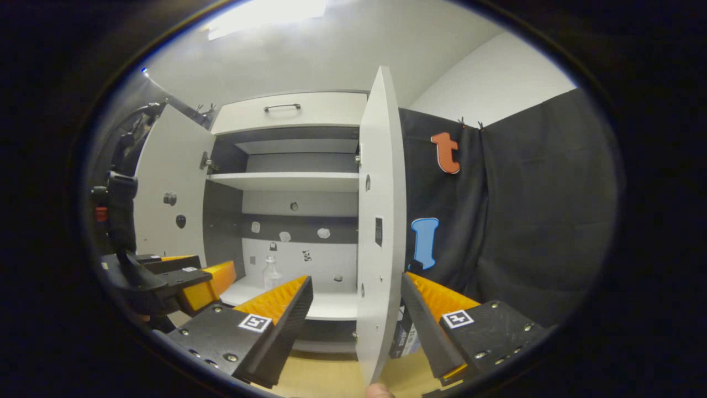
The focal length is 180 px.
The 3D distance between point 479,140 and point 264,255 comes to 1.336 meters.
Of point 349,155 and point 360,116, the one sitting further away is point 349,155.
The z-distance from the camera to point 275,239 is 0.692 meters.
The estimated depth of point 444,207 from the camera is 0.779 meters.
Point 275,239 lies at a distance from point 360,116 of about 0.628 meters.
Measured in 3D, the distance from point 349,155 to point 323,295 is 0.653 meters.
